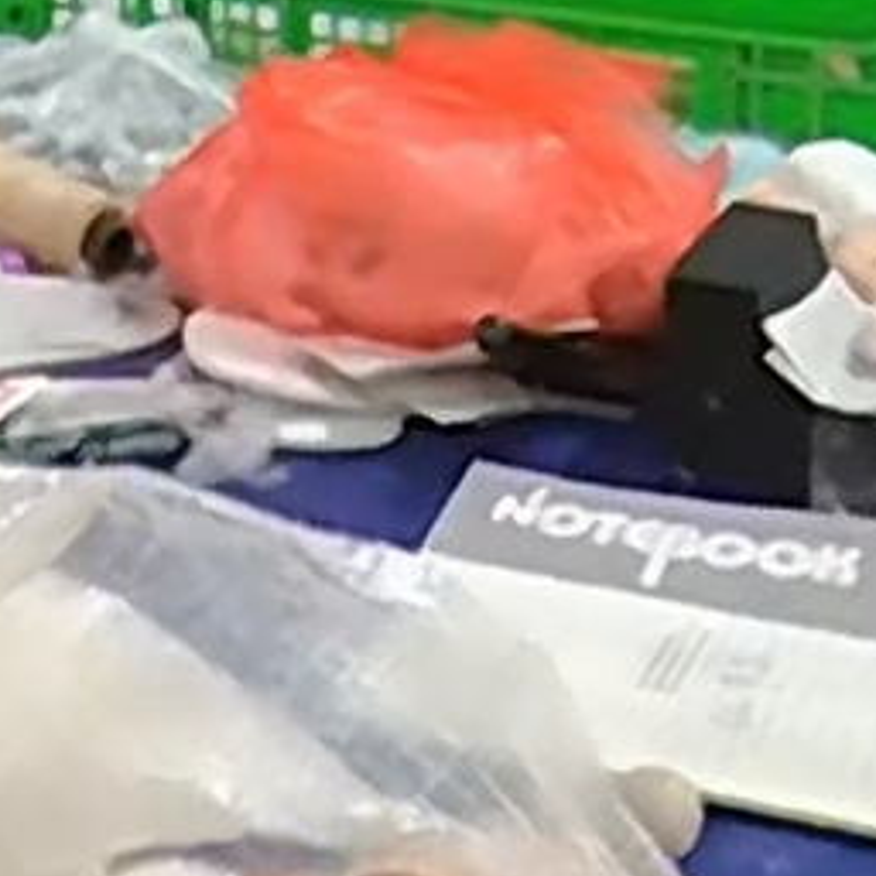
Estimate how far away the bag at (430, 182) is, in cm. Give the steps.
Opposite edges: (135, 209), (722, 205)
Real size ≈ 23.1 cm
Size in pixels = √((722 - 135)² + (209 - 205)²) = 587 px
Focal length ≈ 2180 px
Depth = focal length × real size / size in pixels = 2180 × 23.1 / 587 = 85.8 cm
